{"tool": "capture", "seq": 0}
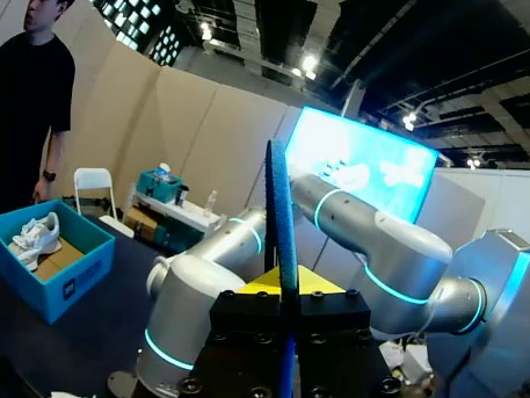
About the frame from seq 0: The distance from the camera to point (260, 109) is 2.24 meters.
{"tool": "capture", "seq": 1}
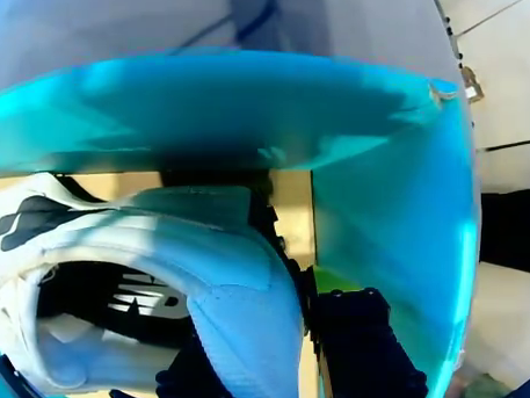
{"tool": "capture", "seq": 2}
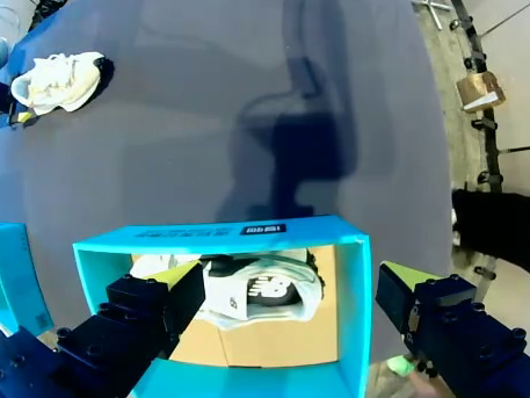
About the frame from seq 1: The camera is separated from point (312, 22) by 0.19 meters.
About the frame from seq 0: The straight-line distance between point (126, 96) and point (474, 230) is 4.03 meters.
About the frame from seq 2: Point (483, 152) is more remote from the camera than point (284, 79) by 0.71 meters.
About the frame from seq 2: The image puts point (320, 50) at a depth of 0.36 meters.
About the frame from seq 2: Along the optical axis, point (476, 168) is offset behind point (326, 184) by 0.71 meters.
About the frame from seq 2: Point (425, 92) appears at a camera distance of 0.35 meters.
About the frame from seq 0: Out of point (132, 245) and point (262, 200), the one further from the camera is point (262, 200).
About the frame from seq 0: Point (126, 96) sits 2.23 meters from the camera.
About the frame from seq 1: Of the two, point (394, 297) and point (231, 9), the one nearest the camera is point (394, 297).
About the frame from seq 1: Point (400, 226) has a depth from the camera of 0.09 meters.
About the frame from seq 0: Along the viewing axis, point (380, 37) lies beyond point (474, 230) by 2.08 meters.
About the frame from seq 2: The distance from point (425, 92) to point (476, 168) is 1.24 meters.
